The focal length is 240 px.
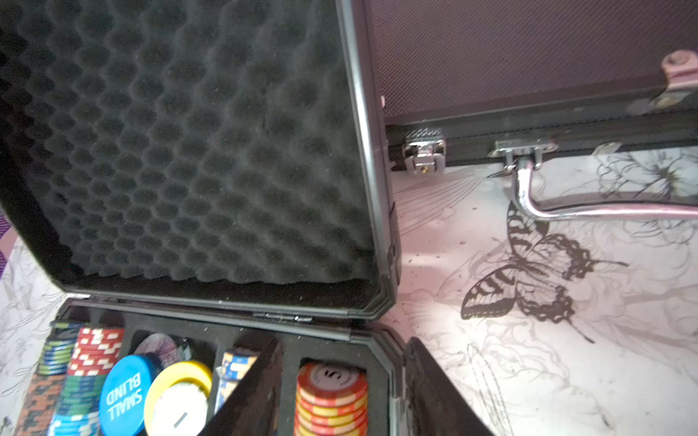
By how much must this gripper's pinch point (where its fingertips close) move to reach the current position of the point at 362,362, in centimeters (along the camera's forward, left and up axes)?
(3.5, -1.0, -2.3)

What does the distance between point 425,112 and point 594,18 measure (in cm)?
8.7

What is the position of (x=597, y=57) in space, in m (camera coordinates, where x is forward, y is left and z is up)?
(0.116, -0.121, 0.069)

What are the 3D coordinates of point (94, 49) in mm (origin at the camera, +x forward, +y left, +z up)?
(142, 145, 89)

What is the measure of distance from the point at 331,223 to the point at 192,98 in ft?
0.338

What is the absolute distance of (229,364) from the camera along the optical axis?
0.455 ft

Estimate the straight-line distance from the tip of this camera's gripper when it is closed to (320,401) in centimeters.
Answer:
4.1

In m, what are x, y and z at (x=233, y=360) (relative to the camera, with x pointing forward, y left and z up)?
(0.138, 0.062, -0.077)

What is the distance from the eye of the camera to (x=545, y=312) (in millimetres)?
147

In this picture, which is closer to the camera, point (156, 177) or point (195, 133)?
point (195, 133)

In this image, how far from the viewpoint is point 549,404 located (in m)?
0.136

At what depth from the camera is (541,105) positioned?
12.0 cm

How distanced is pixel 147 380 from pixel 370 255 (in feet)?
0.598

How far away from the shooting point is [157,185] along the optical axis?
0.174 metres

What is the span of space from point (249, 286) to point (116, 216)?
131 millimetres

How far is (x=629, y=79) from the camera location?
109 mm

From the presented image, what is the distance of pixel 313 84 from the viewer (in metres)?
0.117

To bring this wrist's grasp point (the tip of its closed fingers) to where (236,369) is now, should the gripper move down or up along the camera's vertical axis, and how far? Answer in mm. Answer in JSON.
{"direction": "down", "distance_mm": 30}

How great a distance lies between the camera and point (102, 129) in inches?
6.62

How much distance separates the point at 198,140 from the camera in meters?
0.149

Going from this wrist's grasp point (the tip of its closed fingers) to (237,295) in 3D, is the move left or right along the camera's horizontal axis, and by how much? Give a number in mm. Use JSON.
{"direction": "left", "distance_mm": 72}

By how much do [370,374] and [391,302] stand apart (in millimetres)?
37

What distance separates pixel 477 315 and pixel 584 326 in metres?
0.054

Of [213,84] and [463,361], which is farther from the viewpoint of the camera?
[463,361]
